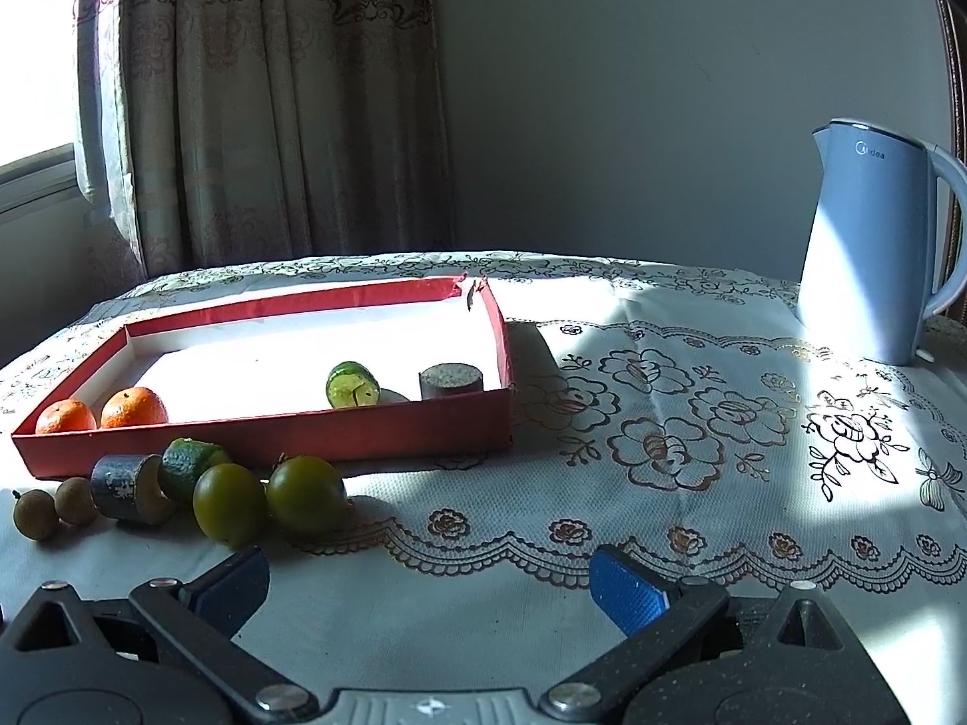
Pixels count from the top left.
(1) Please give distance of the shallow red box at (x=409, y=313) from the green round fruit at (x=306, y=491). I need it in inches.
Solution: 9.2 inches.
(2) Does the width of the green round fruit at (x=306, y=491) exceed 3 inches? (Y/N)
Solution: N.
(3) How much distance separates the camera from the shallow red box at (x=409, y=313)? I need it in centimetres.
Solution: 39.7 centimetres.
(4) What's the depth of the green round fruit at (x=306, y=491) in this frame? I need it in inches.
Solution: 7.9 inches.
